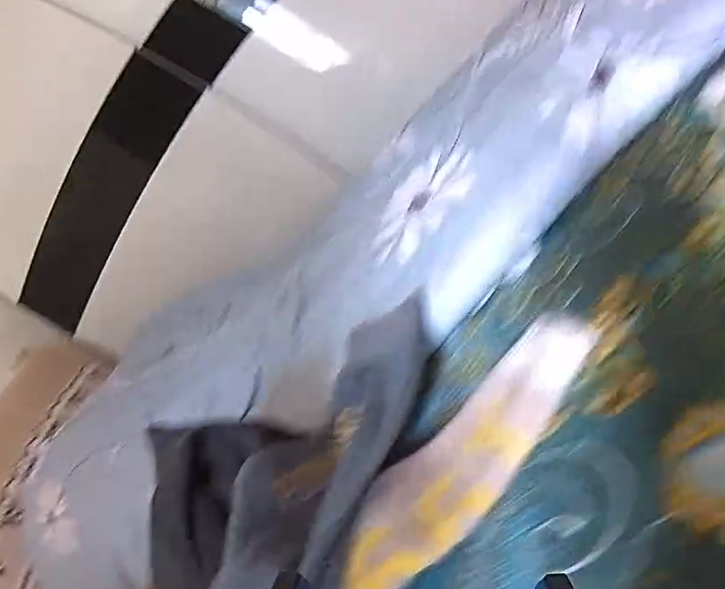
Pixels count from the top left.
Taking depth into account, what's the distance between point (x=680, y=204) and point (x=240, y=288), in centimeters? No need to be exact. 110 cm
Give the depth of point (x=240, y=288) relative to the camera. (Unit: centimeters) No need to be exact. 131 cm
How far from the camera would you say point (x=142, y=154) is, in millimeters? 1602 mm
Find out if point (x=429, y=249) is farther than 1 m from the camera nope
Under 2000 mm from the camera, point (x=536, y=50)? yep
